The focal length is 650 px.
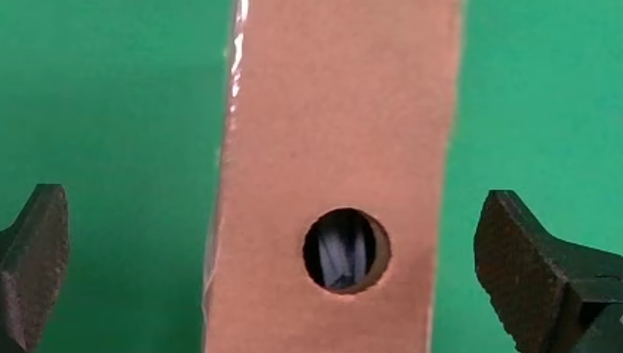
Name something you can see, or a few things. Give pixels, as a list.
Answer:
- box (337, 177)

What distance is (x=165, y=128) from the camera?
0.39m

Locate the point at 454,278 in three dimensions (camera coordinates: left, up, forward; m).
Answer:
(-0.083, -0.060, 0.395)

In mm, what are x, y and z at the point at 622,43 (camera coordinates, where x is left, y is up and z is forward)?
(-179, 78, 398)

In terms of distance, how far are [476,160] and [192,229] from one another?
0.17 m

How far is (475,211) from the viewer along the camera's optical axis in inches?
15.42

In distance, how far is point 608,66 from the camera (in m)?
0.40

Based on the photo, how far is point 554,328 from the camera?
0.12m

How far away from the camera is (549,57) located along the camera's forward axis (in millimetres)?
395

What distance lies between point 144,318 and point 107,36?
0.17m

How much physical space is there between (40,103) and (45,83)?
12 millimetres

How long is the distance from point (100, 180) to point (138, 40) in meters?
0.09

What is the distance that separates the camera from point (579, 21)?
397 millimetres

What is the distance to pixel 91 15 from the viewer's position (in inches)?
15.15

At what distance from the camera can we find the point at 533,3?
1.301 feet
